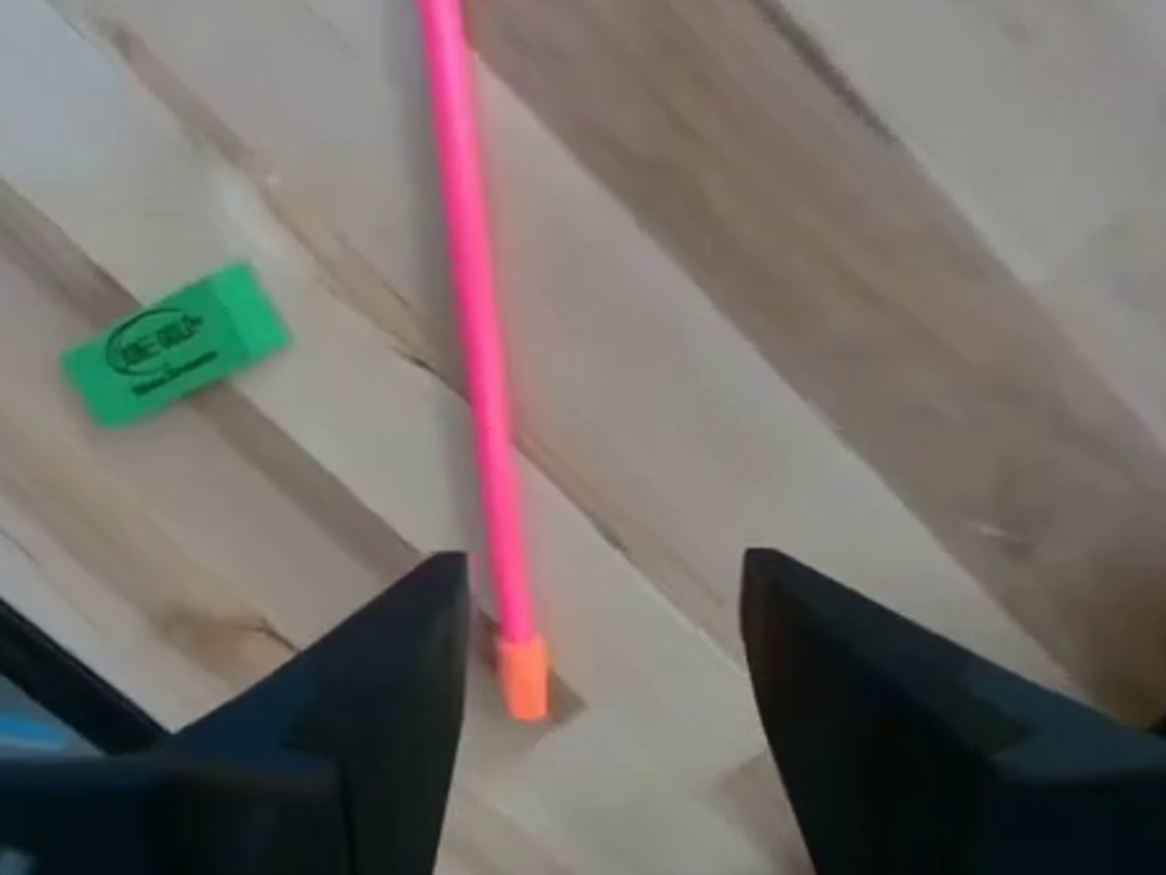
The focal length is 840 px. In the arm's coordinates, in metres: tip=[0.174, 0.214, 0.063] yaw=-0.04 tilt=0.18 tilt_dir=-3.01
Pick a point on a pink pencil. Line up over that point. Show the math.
Pink pencil: at (464, 286)
Where the gripper would land: (648, 399)
Gap right in the picture ≈ -0.038 m
Gap up in the picture ≈ 0.024 m
Picture right, in the arm's axes = (cos(yaw), sin(yaw)) = (cos(-0.04), sin(-0.04)) = (0.999, -0.040)
Picture up, in the arm's axes = (-sin(yaw), cos(yaw)) = (0.040, 0.999)
Move = gap right * picture right + gap up * picture up = -0.038 * (0.999, -0.040) + 0.024 * (0.040, 0.999) = (-0.037, 0.025) m
New position = tip + move = (0.174, 0.214) + (-0.037, 0.025) = (0.137, 0.239) m
Length of the move = sqrt((-0.037)^2 + 0.025^2) = 0.045 m
Lined up already (within 0.02 m)? 0.045 >= 0.02, so no
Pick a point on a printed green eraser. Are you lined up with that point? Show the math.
Printed green eraser: at (173, 343)
Where the gripper would land: (648, 399)
Gap right in the picture ≈ -0.101 m
Gap up in the picture ≈ 0.010 m
Picture right, in the arm's axes = (cos(yaw), sin(yaw)) = (cos(-0.04), sin(-0.04)) = (0.999, -0.040)
Picture up, in the arm's axes = (-sin(yaw), cos(yaw)) = (0.040, 0.999)
Move = gap right * picture right + gap up * picture up = -0.101 * (0.999, -0.040) + 0.010 * (0.040, 0.999) = (-0.100, 0.014) m
New position = tip + move = (0.174, 0.214) + (-0.100, 0.014) = (0.074, 0.228) m
Length of the move = sqrt((-0.100)^2 + 0.014^2) = 0.101 m
Lined up (within 0.02 m)? 0.101 >= 0.02, so no
